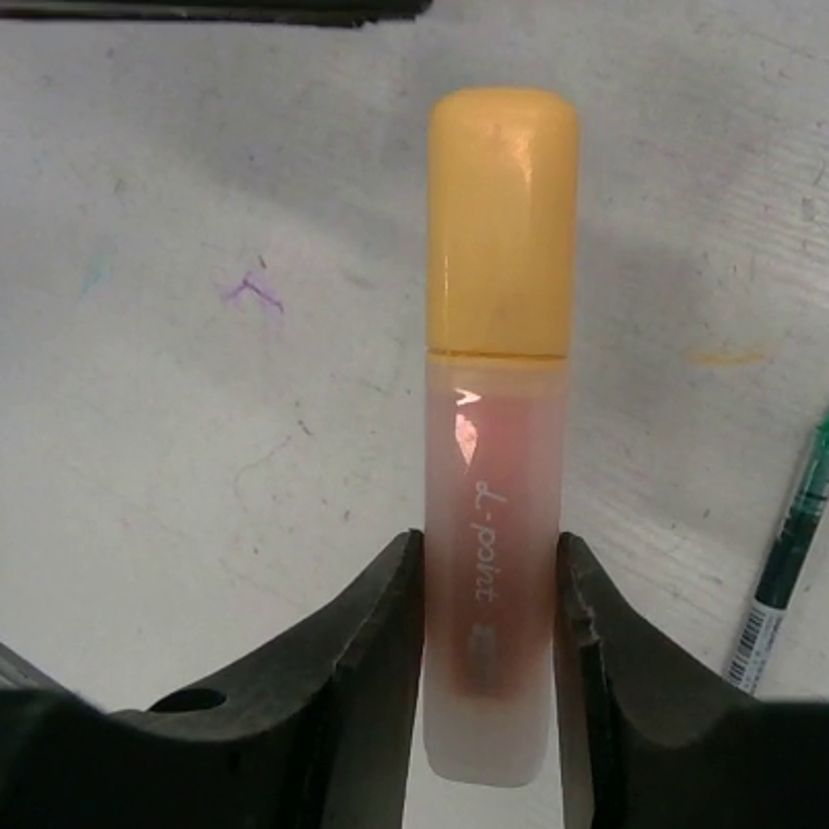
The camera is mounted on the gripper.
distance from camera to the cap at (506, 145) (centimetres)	11.7
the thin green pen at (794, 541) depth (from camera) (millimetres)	220
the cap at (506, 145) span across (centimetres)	2.2
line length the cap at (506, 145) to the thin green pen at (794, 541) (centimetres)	14.5
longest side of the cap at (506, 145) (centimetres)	3.8
